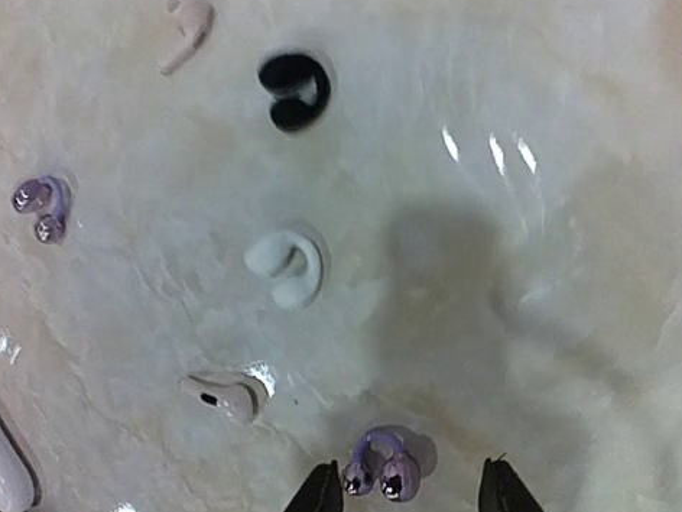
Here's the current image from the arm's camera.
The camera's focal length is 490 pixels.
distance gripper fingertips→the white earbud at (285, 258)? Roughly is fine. 91mm
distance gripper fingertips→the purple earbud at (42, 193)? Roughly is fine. 196mm
